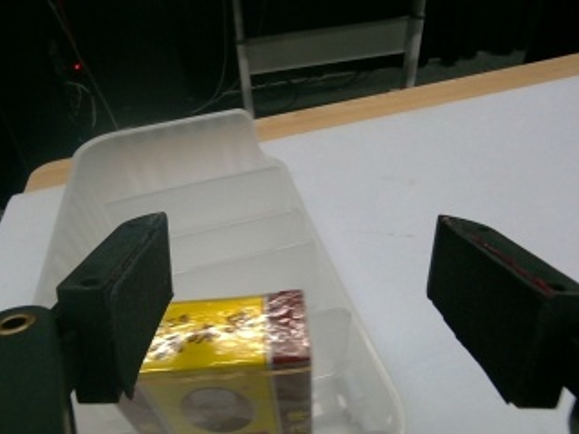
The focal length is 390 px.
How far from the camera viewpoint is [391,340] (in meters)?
0.24

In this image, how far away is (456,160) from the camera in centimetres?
38.0

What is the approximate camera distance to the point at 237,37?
140.6 cm

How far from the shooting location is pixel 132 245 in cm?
8.0

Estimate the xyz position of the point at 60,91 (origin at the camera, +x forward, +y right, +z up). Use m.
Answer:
(1.307, -0.795, 0.437)

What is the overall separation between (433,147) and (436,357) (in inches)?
9.07

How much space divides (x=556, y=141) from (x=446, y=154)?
0.11m

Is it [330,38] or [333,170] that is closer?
[333,170]

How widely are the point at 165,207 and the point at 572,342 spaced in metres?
0.24

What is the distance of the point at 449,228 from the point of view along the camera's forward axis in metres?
0.10

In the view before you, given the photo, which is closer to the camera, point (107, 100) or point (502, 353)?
point (502, 353)

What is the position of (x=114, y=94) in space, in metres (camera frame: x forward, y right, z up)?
(1.509, -0.692, 0.484)

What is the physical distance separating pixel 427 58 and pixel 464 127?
1824mm

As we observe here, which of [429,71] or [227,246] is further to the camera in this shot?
[429,71]

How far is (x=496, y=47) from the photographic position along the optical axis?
6.597ft

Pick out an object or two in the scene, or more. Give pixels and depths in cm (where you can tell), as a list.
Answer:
- clear plastic tray [178,172]
- small box [228,355]: 11.6 cm

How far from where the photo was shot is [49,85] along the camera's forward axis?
1207 millimetres

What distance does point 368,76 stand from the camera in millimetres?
1904
